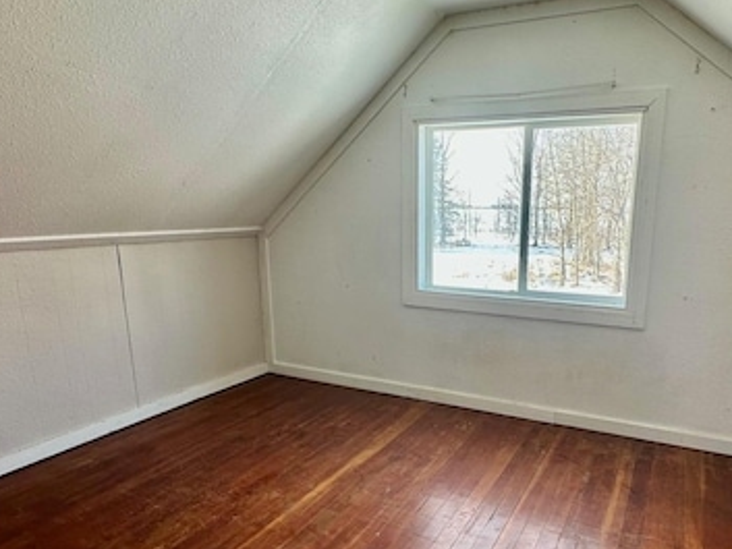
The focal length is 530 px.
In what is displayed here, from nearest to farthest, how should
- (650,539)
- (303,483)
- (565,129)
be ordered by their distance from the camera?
(650,539), (303,483), (565,129)

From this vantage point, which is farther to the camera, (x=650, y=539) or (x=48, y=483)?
(x=48, y=483)

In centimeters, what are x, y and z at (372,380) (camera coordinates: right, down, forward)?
(7, 77, 375)

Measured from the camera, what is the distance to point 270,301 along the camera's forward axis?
166 inches

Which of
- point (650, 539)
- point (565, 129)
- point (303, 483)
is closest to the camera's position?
point (650, 539)

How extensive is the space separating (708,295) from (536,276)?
95cm

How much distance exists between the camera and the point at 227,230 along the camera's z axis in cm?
392

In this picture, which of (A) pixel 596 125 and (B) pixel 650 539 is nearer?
(B) pixel 650 539

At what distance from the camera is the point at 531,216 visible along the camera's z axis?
3.13 meters

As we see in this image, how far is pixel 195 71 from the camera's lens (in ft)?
7.99

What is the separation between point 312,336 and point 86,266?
151 cm

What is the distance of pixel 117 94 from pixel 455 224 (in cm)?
196

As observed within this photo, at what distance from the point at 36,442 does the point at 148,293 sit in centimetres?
100

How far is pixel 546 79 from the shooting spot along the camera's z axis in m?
2.92

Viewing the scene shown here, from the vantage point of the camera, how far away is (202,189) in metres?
3.29

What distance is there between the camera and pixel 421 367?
353 cm

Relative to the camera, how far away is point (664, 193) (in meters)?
2.63

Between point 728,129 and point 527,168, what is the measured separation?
3.41ft

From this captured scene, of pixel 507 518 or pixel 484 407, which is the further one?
pixel 484 407

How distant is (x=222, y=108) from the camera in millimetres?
2732

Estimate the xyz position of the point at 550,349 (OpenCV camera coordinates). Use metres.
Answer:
(1.12, 0.46, 3.03)

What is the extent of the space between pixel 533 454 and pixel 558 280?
41.2 inches

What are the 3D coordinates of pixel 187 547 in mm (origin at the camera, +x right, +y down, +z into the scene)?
(-669, 1067, 2057)
